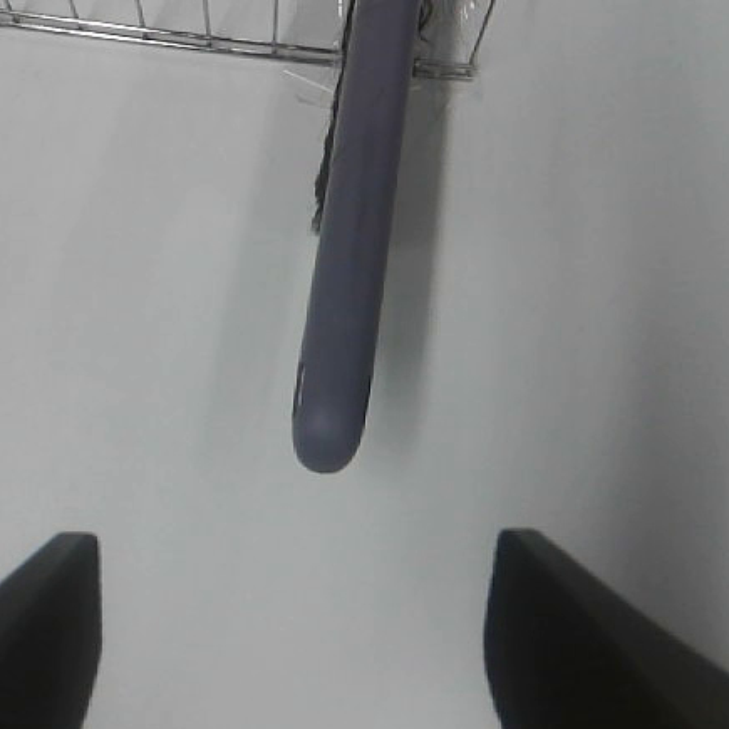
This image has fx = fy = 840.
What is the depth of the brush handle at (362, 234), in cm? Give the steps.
Real span: about 2.7 cm
Edges: (320, 229), (388, 238)
Span in the image = sqrt((388 - 320)^2 + (238 - 229)^2) = 69 px
Distance from the camera = focal length * real span / span in the image = 840 * 2.7 / 69 = 32.9 cm
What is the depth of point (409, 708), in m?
0.42
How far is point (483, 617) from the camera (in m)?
0.42
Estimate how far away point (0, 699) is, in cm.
8.2
